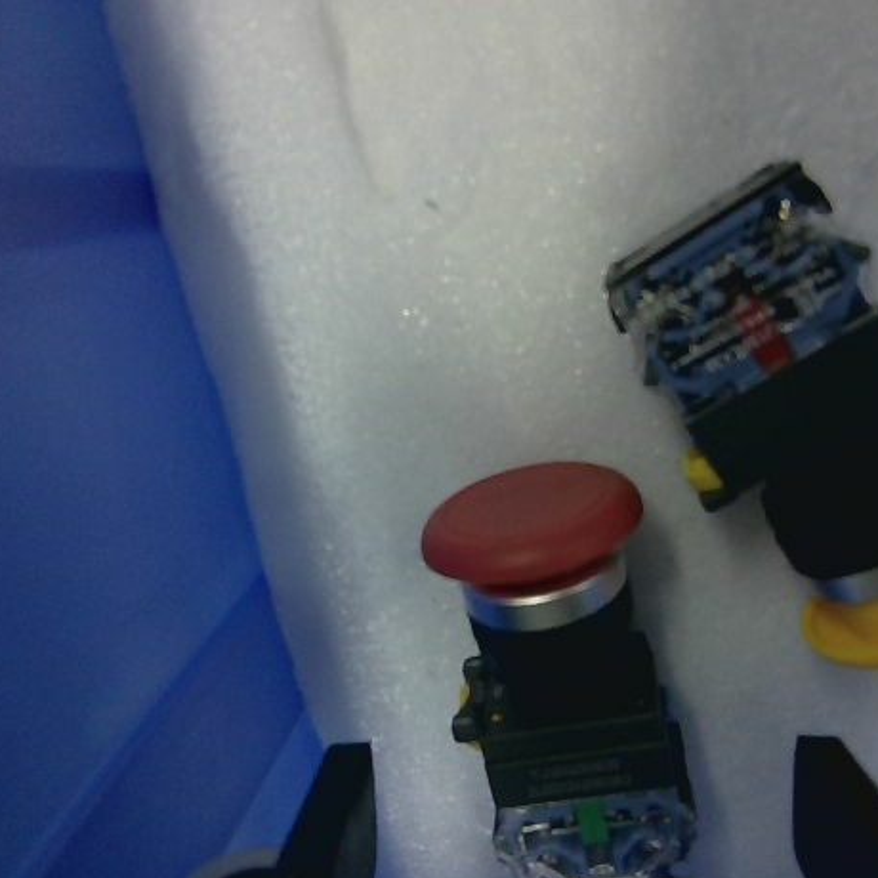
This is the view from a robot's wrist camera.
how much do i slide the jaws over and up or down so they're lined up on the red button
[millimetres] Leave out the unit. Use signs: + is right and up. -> -8, 45
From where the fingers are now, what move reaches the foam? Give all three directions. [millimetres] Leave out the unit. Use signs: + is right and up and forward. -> -34, 110, 29
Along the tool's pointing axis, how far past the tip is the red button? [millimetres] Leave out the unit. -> 8
